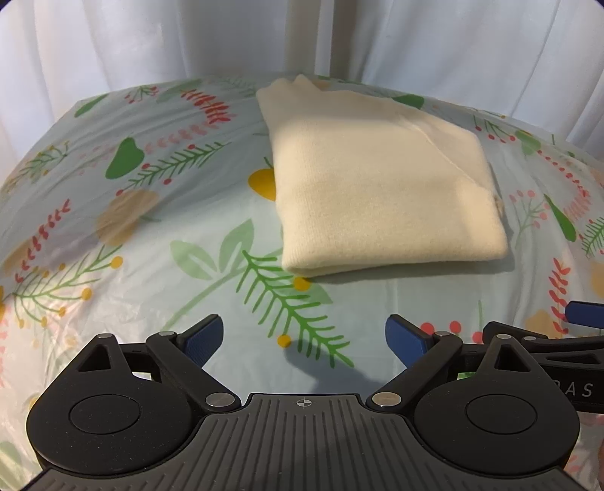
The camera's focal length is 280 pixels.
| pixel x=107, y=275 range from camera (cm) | 21.6 |
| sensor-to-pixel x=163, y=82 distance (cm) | 41.2 |
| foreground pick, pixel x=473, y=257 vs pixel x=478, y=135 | pixel x=473, y=257 |
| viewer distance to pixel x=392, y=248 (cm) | 20.0 |
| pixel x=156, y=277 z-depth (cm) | 22.0 |
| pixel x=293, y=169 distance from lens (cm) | 22.5 |
